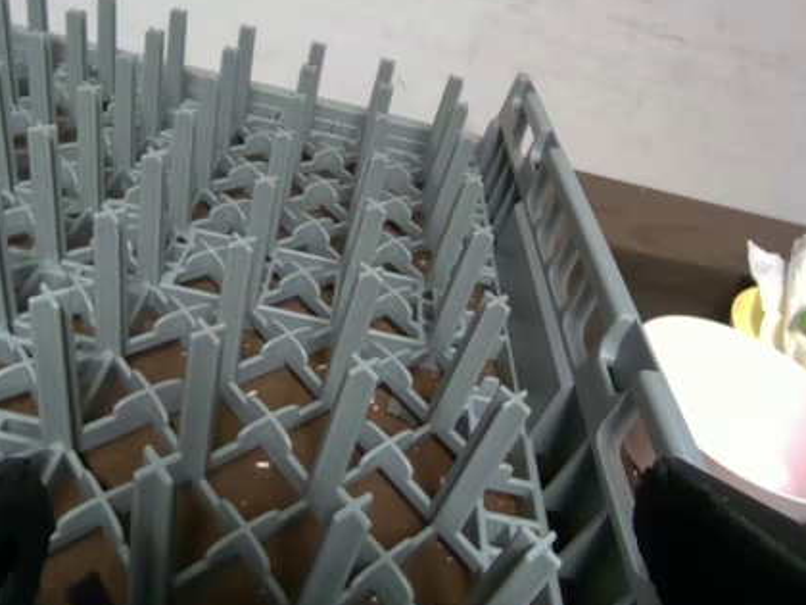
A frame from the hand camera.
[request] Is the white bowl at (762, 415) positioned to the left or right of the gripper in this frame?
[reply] Right.
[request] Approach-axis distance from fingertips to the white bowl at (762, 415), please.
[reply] 19.9 centimeters.
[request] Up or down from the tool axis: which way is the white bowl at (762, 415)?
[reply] Down.
